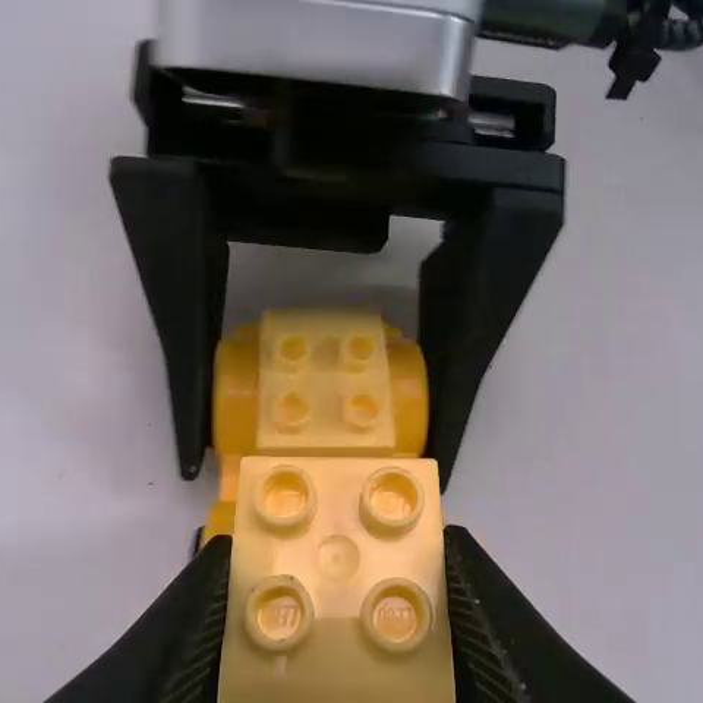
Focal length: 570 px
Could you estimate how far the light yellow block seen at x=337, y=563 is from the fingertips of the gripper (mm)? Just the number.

14

